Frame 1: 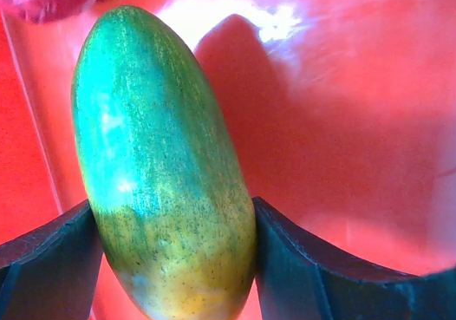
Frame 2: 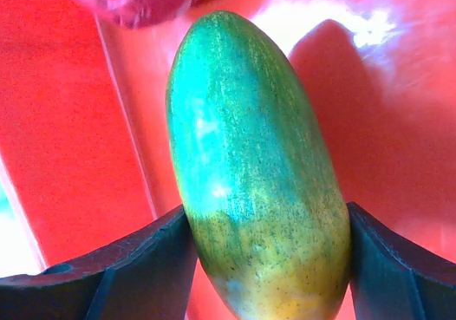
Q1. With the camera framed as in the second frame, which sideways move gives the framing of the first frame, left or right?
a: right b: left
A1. a

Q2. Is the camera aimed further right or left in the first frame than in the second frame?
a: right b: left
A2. a

